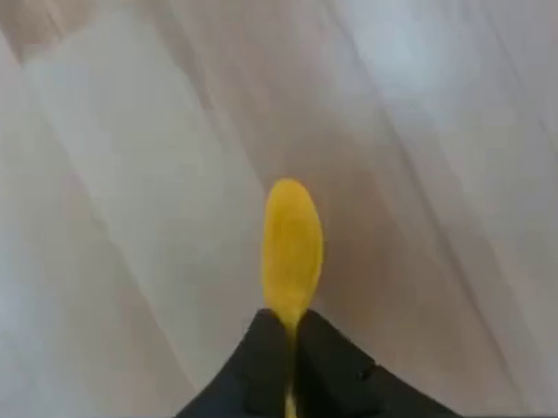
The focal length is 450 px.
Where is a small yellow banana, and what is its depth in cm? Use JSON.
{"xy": [292, 254], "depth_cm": 11.2}
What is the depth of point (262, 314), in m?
0.10
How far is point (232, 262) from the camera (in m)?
0.12
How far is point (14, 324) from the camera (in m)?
0.13
